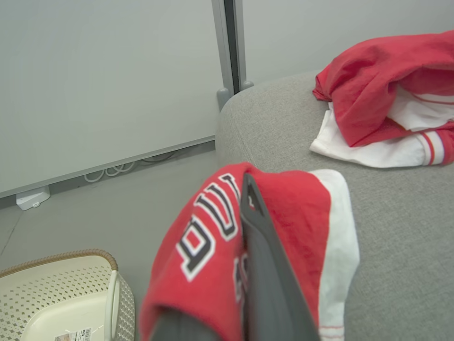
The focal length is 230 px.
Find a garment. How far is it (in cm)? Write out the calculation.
Location: (401, 82)
Edges: (407, 35), (416, 165)
Size in pixels = √((416 - 407)² + (165 - 35)²) = 130 px
Actual size ≈ 12.5 cm
Distance from the camera = focal length × actual size / size in pixels = 230 × 12.5 / 130 = 22.1 cm
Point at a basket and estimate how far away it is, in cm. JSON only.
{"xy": [58, 299], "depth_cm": 49.4}
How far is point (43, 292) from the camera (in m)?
0.47
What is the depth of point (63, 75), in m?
0.56
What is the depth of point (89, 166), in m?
0.74
